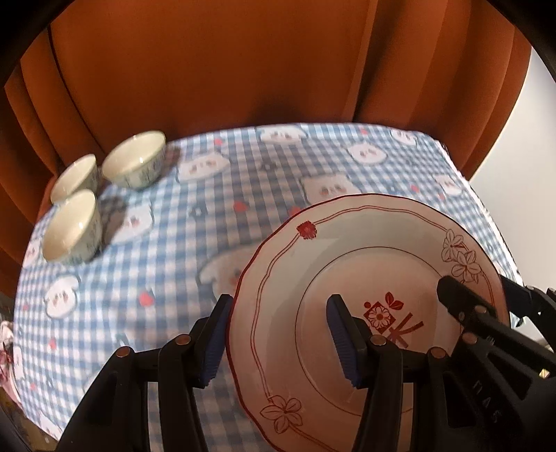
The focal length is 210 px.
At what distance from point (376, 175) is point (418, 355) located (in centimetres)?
37.9

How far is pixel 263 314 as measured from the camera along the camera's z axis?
0.111 meters

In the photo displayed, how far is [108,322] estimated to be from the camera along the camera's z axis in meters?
0.200

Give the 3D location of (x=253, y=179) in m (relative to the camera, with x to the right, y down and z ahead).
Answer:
(-0.043, -0.104, 0.341)

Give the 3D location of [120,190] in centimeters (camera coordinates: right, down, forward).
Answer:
(-31.2, -10.4, 32.3)

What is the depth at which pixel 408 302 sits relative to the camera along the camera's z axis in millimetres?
124

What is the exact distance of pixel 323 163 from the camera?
0.376 meters

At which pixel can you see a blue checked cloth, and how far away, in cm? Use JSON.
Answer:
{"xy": [243, 194], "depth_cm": 32.2}

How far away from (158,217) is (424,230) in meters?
0.335

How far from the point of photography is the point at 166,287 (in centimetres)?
23.7

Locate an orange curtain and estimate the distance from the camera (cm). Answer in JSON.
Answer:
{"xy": [226, 62], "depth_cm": 28.1}

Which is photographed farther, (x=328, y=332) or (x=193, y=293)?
(x=193, y=293)

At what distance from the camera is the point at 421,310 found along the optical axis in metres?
0.120

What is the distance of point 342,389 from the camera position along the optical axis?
103 mm

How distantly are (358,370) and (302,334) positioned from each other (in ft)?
0.191

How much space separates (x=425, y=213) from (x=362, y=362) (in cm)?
11.9

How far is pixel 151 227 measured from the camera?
0.281 metres

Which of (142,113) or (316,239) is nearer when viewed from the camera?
(316,239)

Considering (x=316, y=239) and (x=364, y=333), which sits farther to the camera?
(x=316, y=239)
